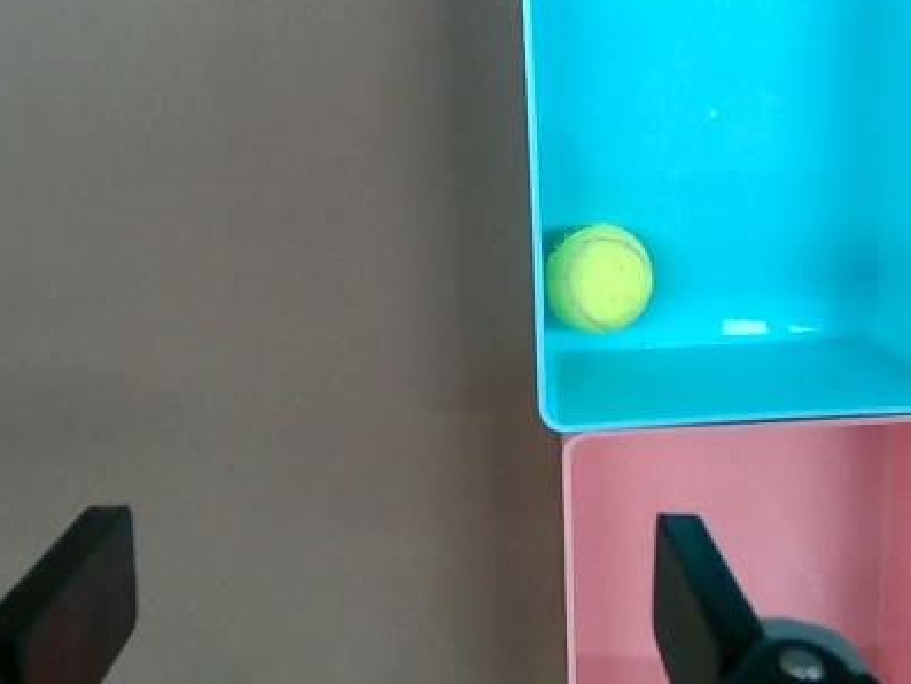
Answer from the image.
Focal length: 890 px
0.2 metres forward along the gripper axis — would that still leave it short of the tennis ball at 600,274?
=> Yep
aligned with the tennis ball at 600,274 within 0.04 metres?
=> Nope
